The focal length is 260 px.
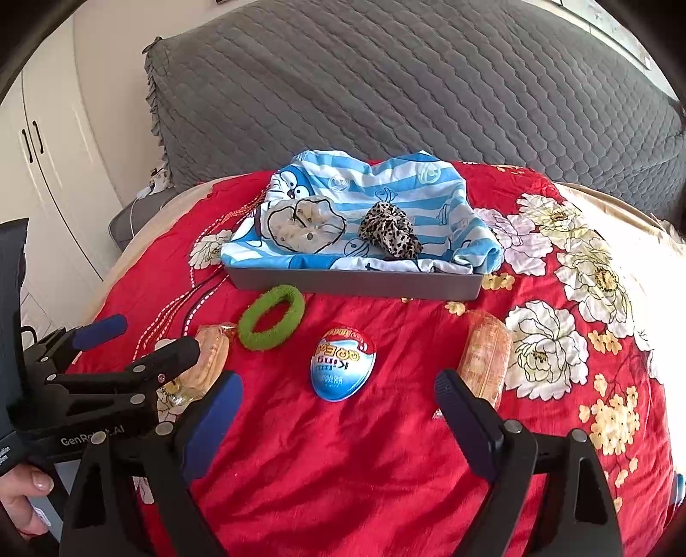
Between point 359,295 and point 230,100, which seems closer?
point 359,295

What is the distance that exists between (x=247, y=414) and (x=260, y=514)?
0.096 meters

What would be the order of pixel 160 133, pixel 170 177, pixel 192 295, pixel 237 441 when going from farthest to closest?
pixel 170 177 > pixel 160 133 > pixel 192 295 > pixel 237 441

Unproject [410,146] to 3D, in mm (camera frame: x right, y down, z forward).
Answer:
(175, -381, 558)

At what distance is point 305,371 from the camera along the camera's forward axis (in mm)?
234

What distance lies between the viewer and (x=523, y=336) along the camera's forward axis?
20.7cm

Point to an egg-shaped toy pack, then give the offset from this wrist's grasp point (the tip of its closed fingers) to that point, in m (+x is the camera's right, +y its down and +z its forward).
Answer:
(343, 363), offset (0.001, 0.013, 0.069)

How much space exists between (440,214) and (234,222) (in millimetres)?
346

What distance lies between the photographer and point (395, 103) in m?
0.496

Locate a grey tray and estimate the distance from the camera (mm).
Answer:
[356,285], 278 mm

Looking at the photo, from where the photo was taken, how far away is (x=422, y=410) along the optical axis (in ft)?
0.619

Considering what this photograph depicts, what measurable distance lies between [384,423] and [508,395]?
10.8 centimetres

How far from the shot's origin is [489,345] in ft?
0.617

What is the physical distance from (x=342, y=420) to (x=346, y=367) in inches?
1.89

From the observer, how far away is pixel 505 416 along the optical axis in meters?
0.167

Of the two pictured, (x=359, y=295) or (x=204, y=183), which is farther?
(x=204, y=183)

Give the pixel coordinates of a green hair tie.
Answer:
(274, 293)

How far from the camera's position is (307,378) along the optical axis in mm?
228

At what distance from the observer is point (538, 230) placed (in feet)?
0.984

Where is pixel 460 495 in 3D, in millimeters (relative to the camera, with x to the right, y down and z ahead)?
(87, 142, 136)

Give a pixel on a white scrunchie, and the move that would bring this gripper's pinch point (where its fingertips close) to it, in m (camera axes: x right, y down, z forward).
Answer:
(306, 223), offset (-0.048, -0.142, 0.223)

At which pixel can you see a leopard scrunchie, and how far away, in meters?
(388, 231), 0.287 meters

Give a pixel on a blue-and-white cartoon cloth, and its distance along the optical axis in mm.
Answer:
(385, 180), 374 mm
